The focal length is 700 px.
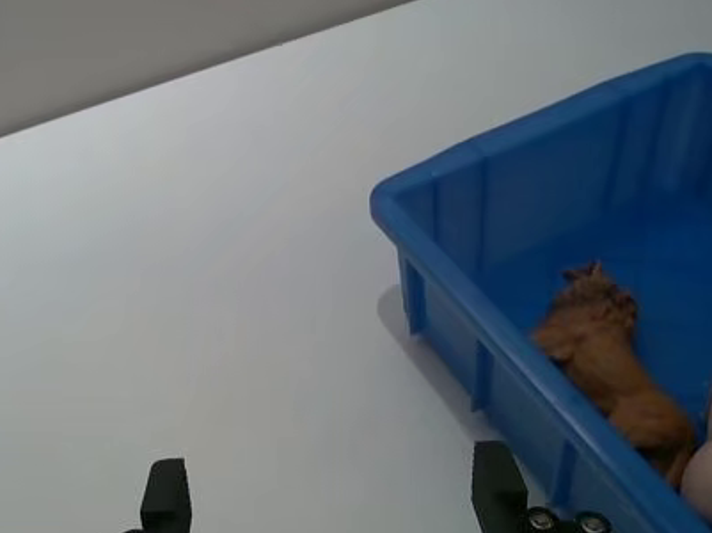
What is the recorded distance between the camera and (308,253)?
1.140ft

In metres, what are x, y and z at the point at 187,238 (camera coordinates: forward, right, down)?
(0.359, -0.088, -0.014)

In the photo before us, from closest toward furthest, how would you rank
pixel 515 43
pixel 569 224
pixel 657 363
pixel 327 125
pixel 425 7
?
pixel 657 363 < pixel 569 224 < pixel 327 125 < pixel 515 43 < pixel 425 7

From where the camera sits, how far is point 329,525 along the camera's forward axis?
25.5cm

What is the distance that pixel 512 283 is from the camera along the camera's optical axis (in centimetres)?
31.7

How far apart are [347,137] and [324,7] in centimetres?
15.2

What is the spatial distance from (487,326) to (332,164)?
0.201 metres

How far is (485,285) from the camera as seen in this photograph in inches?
12.45

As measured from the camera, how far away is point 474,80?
1.455 feet

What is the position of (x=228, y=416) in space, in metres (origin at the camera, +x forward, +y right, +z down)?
(0.287, -0.053, 0.062)

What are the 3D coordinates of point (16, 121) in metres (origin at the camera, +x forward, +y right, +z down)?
(0.451, -0.230, -0.098)

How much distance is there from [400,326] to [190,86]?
0.812 ft

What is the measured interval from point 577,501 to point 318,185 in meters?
0.212

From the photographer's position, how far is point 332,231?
358 millimetres

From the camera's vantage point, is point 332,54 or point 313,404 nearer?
point 313,404

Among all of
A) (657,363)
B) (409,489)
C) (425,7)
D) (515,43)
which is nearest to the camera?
(409,489)

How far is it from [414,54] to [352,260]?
0.633ft

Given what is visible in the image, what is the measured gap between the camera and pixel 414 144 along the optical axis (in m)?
0.404

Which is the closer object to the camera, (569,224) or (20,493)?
(20,493)

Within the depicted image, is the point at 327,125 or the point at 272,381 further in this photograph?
the point at 327,125

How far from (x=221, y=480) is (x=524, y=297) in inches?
5.86

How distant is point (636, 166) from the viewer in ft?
1.078

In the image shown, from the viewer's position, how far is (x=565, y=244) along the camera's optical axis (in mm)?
331
